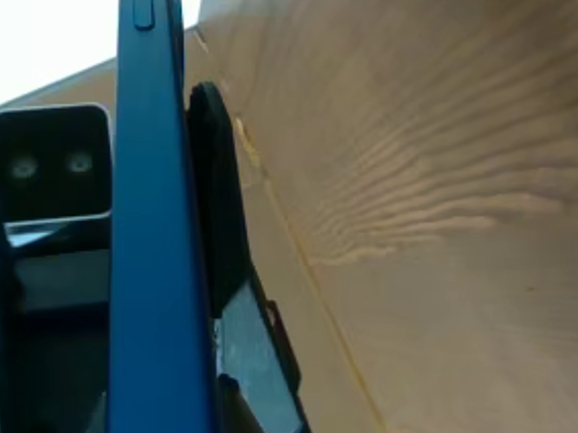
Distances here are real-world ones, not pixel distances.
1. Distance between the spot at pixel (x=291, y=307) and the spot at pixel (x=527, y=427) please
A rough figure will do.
roughly 15 in
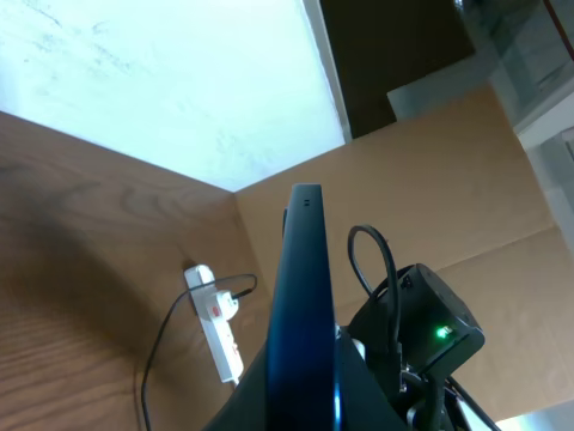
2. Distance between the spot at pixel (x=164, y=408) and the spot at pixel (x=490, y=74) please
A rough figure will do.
roughly 139 in
